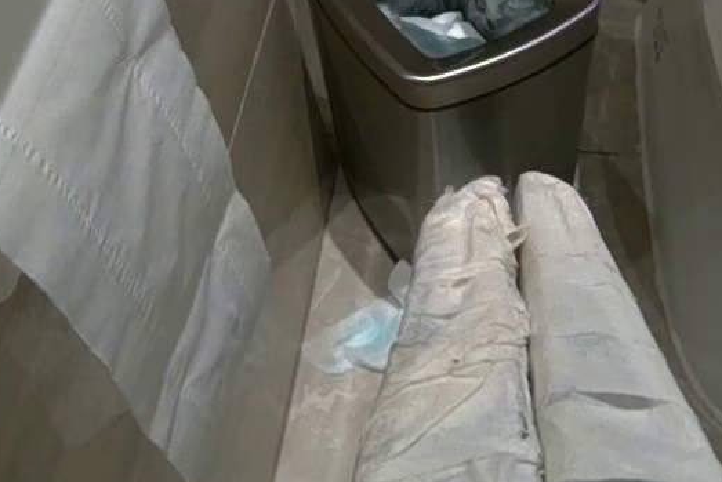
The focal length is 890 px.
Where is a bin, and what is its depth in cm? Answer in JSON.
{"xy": [454, 93], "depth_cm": 63.2}
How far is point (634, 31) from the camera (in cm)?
106.0
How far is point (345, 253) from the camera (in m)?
0.911
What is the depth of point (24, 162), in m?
0.210
